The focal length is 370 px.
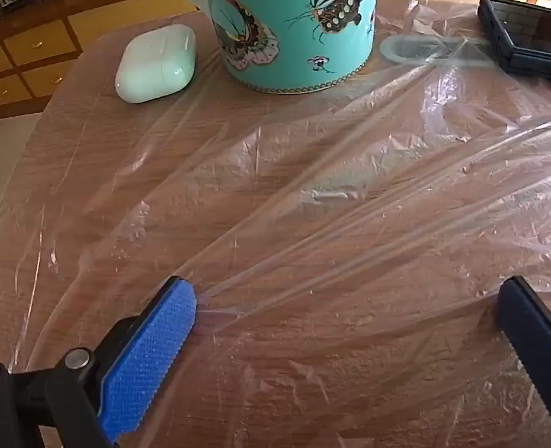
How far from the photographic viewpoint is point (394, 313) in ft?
0.353

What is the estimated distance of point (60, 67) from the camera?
1.256m

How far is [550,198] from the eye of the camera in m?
0.114

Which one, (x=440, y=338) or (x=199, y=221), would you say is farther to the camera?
(x=199, y=221)

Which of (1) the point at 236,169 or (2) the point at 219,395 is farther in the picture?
(1) the point at 236,169

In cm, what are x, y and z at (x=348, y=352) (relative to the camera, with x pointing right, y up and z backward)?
(2.1, -3.9, -10.4)

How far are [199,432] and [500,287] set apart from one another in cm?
10.6

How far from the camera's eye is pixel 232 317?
11.6cm

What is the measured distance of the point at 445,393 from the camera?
92 millimetres

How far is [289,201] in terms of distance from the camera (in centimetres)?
13.3

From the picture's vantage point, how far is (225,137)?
15.4 centimetres

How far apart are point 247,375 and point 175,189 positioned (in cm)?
7.7

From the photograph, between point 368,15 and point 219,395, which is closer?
point 219,395

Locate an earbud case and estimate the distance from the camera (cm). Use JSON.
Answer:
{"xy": [156, 63], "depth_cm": 16.7}

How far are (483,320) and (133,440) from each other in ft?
0.397

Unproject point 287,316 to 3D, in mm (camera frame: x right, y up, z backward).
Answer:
(3, -29, -113)

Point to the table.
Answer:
[16, 176]

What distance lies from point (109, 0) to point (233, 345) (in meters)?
1.292

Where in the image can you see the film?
(348, 165)

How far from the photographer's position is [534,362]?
0.072 metres
